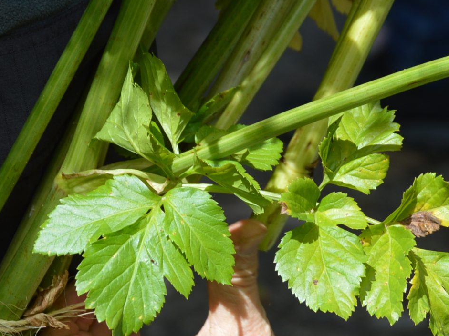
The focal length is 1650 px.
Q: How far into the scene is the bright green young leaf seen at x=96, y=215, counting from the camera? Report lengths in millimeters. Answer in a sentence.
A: Relative to the camera, the bright green young leaf seen at x=96, y=215 sits at a depth of 816 millimeters.
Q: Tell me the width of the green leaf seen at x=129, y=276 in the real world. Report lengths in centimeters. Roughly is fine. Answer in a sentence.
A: The physical width of the green leaf seen at x=129, y=276 comes out to 5 centimeters.
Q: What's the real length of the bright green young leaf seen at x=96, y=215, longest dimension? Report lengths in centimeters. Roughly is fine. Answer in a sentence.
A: In the real world, the longest dimension of the bright green young leaf seen at x=96, y=215 is about 6 centimeters.
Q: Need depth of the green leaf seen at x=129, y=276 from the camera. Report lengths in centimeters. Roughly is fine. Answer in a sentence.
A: Relative to the camera, the green leaf seen at x=129, y=276 sits at a depth of 81 centimeters.
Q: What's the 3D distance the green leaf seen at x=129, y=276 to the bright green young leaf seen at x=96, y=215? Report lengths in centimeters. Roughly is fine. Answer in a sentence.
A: The real-world distance between the green leaf seen at x=129, y=276 and the bright green young leaf seen at x=96, y=215 is approximately 4 centimeters.
